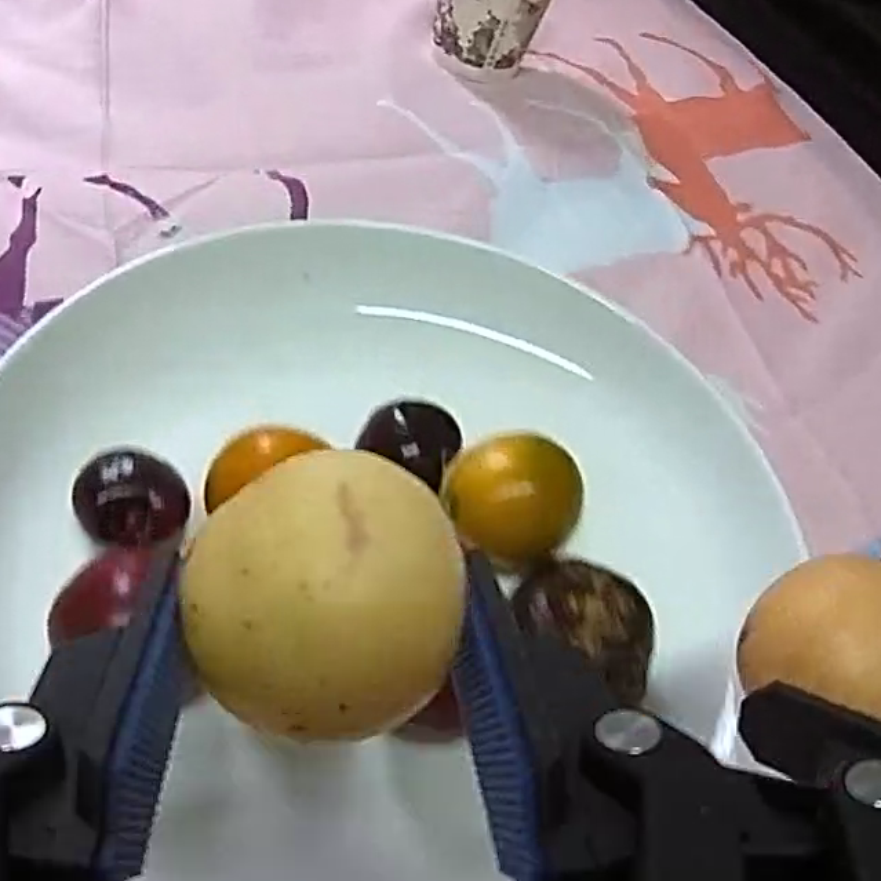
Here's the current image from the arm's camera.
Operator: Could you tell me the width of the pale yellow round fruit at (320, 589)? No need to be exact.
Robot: 36 mm.
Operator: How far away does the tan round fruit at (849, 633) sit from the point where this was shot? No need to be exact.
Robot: 126 mm.
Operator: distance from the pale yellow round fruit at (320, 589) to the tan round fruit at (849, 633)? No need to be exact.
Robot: 104 mm.
